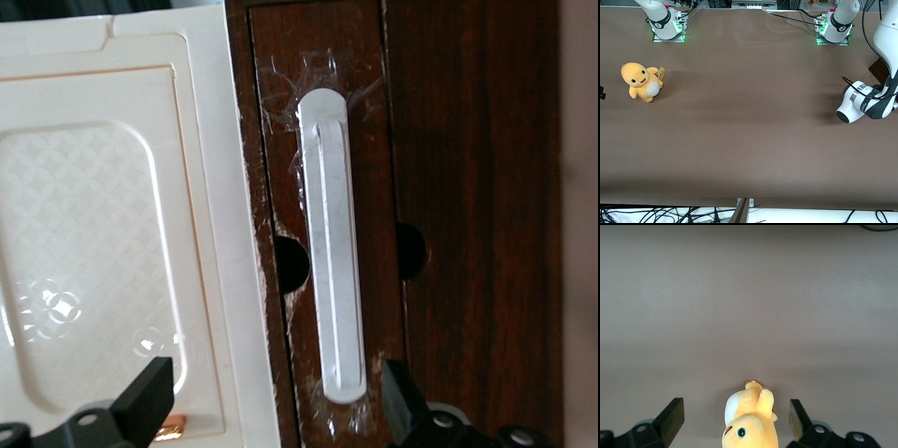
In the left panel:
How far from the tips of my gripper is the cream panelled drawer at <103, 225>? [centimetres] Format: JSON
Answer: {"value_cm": 16.1}
